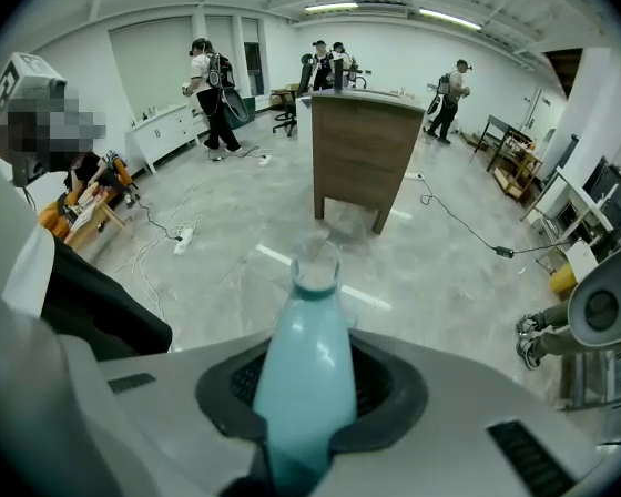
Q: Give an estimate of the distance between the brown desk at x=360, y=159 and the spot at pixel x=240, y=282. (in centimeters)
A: Around 89.4 cm.
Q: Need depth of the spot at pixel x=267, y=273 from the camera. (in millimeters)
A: Close to 922 mm.
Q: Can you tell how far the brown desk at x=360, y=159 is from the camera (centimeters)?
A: Close to 71.0 cm.
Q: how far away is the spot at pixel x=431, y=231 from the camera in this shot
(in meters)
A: 1.065 m or so.
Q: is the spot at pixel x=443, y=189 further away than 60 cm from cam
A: Yes.
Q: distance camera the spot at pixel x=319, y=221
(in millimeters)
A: Roughly 1144 mm from the viewpoint.
